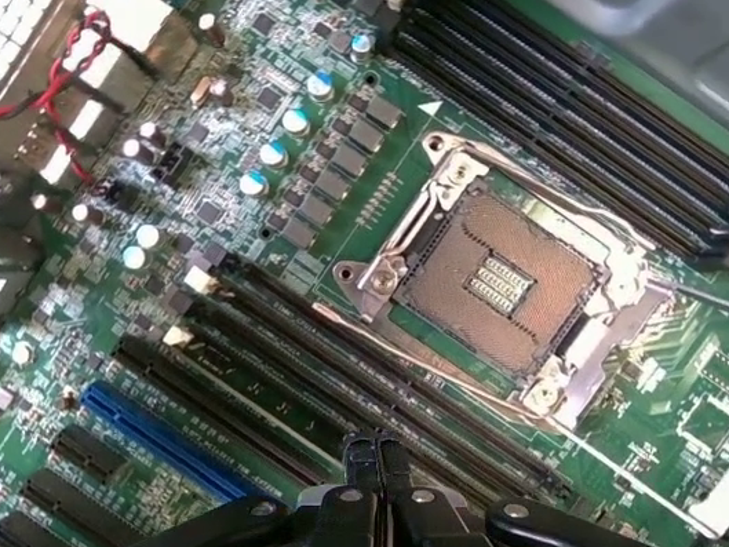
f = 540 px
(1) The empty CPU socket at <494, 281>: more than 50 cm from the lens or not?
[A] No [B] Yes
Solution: [A] No
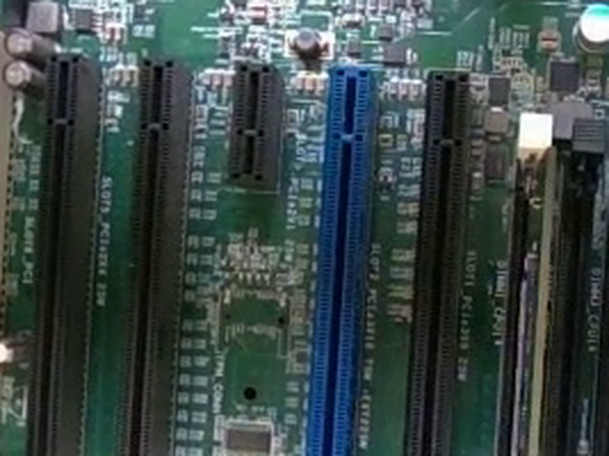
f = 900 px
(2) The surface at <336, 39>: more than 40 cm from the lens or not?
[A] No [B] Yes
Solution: [A] No
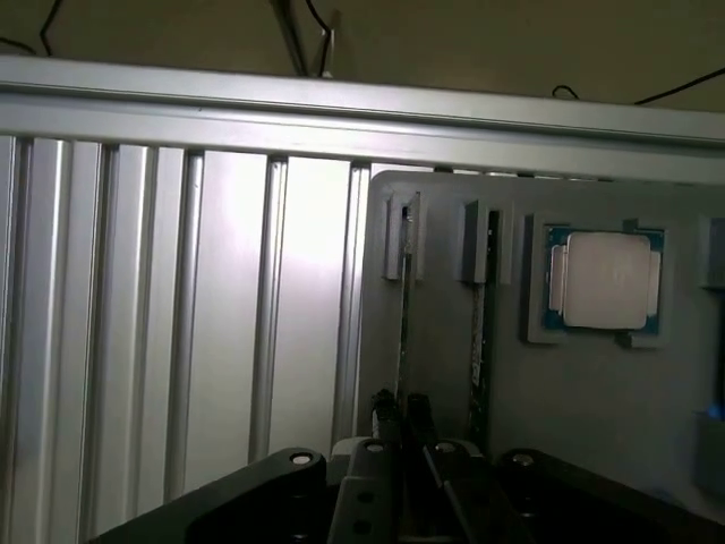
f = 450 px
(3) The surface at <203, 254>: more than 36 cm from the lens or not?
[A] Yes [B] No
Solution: [B] No
